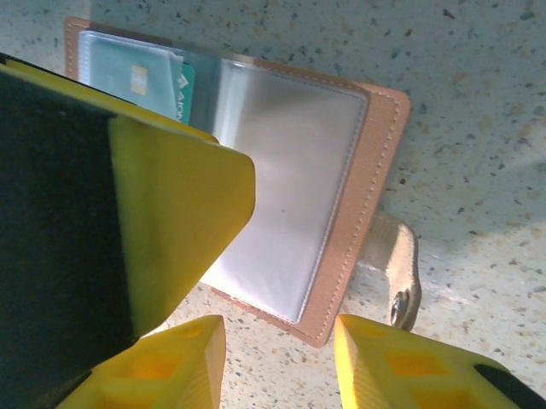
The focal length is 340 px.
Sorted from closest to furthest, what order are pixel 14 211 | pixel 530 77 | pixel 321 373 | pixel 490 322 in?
1. pixel 14 211
2. pixel 530 77
3. pixel 490 322
4. pixel 321 373

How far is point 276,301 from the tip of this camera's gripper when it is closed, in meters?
0.057

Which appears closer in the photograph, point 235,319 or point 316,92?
point 316,92

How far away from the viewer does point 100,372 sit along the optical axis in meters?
0.061

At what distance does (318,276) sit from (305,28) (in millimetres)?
95

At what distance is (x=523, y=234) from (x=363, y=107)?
0.069 m

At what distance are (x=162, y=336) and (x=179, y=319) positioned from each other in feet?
0.389

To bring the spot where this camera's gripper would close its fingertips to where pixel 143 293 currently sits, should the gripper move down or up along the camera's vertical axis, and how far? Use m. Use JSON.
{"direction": "up", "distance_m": 0.021}

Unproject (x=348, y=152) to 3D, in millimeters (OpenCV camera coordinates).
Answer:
(28, -21, 126)

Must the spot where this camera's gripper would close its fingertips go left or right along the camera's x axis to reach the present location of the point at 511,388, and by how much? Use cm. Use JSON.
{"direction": "right", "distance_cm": 3.8}

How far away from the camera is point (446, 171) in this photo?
115 millimetres

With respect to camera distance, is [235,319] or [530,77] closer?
[530,77]

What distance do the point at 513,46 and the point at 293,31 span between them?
0.071 metres

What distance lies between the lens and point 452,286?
12.5cm

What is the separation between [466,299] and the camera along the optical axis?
124mm

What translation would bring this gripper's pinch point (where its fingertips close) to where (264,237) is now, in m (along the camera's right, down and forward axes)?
(-0.005, -0.022, 0.051)

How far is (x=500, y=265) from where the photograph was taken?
0.117 m

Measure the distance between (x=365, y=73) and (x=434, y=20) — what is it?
25mm

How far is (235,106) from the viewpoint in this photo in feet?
0.430

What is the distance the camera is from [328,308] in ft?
0.449

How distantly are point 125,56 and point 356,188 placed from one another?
0.108m

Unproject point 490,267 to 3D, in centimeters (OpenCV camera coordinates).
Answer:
(7.7, 2.1, 11.8)

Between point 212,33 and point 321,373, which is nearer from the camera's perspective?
point 212,33

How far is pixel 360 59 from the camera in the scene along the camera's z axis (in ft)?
0.381

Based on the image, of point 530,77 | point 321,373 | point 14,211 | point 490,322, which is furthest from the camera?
point 321,373

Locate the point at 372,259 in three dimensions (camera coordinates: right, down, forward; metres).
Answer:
(0.039, 0.020, 0.132)

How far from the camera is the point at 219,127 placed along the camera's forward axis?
0.133 metres
